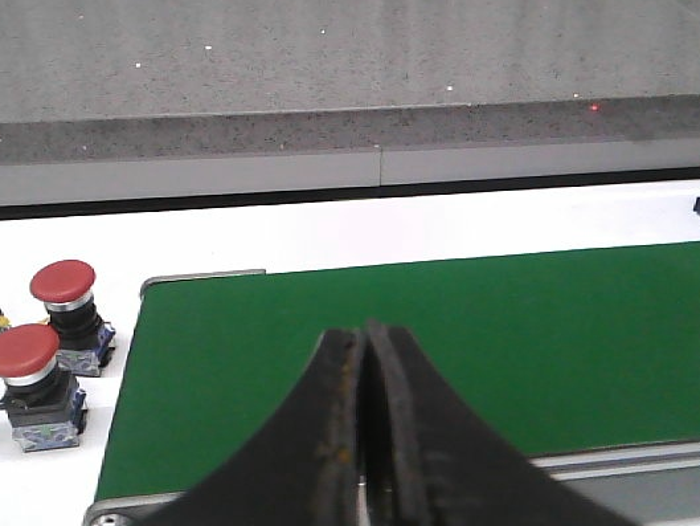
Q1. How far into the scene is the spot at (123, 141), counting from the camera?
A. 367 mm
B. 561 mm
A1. B.

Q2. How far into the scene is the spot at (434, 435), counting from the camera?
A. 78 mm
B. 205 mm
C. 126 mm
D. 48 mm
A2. A.

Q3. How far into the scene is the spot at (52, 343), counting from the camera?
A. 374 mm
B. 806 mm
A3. A.

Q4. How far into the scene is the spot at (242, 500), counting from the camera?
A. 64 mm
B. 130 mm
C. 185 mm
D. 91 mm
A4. A.

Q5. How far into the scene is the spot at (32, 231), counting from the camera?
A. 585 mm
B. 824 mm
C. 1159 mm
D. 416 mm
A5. A.

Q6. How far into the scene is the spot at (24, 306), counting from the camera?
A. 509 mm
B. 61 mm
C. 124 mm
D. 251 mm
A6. A.

